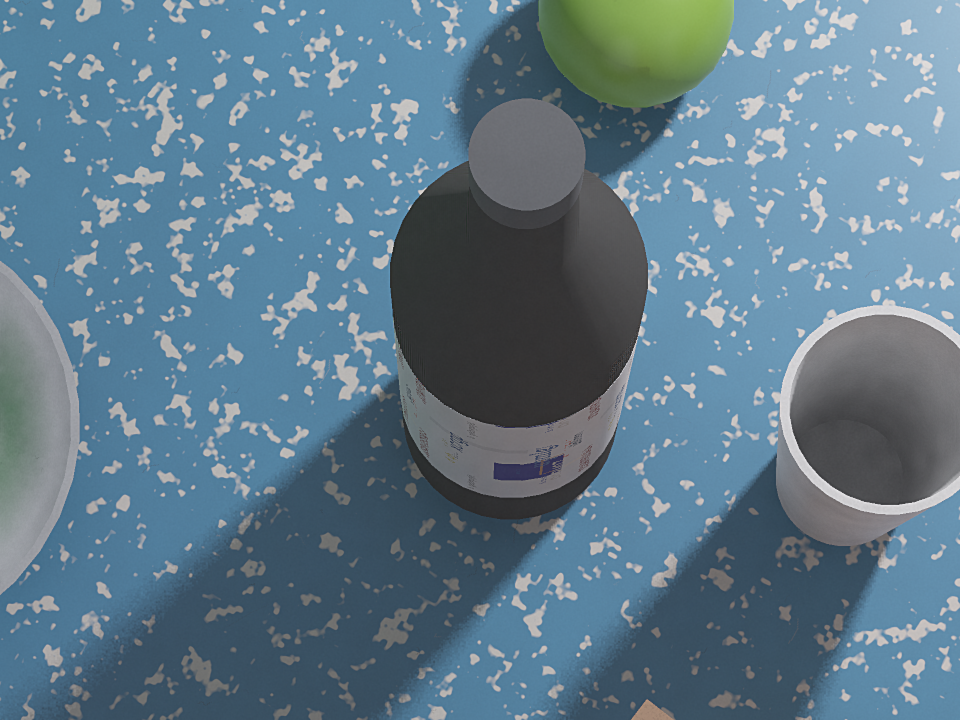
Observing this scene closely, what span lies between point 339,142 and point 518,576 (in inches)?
6.76

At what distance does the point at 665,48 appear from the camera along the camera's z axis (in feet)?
3.348

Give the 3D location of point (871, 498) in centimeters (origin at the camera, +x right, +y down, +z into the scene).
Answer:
(13.7, 4.9, 103.6)

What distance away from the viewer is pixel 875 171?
3.506 feet

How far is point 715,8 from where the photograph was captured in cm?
102.7

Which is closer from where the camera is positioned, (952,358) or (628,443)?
(952,358)

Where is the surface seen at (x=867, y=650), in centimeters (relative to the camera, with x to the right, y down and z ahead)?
(13.5, 10.1, 102.7)

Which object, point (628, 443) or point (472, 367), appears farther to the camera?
point (628, 443)

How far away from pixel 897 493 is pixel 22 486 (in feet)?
1.003

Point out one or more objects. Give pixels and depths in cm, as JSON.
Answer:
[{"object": "cup", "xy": [869, 424], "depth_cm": 104.0}]

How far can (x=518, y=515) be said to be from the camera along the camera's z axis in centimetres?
103.0

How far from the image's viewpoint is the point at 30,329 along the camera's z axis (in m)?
1.029

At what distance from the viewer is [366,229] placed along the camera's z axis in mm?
1062

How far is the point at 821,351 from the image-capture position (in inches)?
37.56

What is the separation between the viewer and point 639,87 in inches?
40.58

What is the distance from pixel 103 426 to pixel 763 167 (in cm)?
25.5

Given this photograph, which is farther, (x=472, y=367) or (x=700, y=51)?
(x=700, y=51)

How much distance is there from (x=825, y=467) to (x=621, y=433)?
0.239 ft
